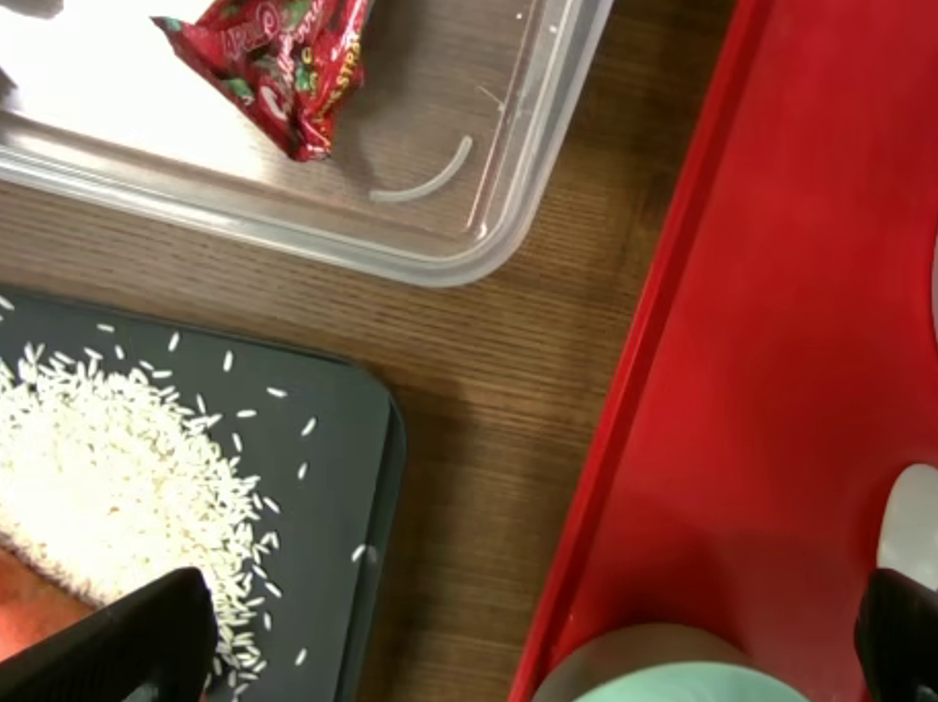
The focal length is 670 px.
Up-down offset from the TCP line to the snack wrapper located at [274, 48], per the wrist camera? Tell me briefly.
You need 7.1 cm up.
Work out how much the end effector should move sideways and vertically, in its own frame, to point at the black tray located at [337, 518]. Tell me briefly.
It's 7.1 cm to the left and 7.9 cm down.
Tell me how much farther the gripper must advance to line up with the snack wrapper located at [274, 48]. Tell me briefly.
13.6 cm forward.
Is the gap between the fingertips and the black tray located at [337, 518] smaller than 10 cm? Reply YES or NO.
NO
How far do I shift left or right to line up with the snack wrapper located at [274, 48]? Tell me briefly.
7.5 cm to the left or so.
